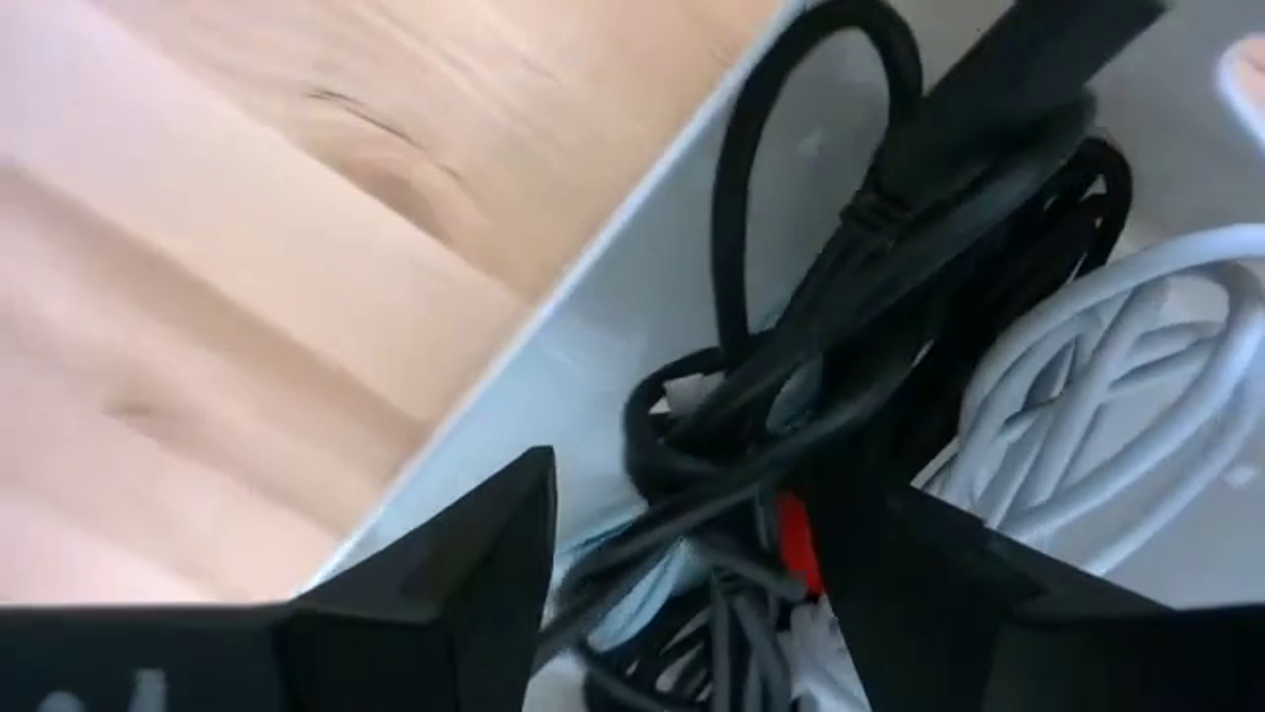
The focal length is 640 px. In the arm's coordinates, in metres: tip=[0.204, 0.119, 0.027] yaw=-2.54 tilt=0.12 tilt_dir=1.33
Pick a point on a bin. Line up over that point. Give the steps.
Bin: pixel (595, 337)
Spot straight below the gripper: (690, 468)
Error right in the picture ≈ -0.022 m
Error up in the picture ≈ 0.005 m
Picture right, in the arm's axes = (cos(yaw), sin(yaw)) = (cos(-2.54), sin(-2.54)) = (-0.824, -0.566)
Picture up, in the arm's axes = (-sin(yaw), cos(yaw)) = (0.566, -0.824)
Move = error right * picture right + error up * picture up = -0.022 * (-0.824, -0.566) + 0.005 * (0.566, -0.824) = (0.021, 0.008) m
New position = tip + move = (0.204, 0.119) + (0.021, 0.008) = (0.225, 0.127) m
Distance to move = sqrt(0.021^2 + 0.008^2) = 0.022 m
Lined up before moving (within 0.02 m)? 0.022 >= 0.02, so no
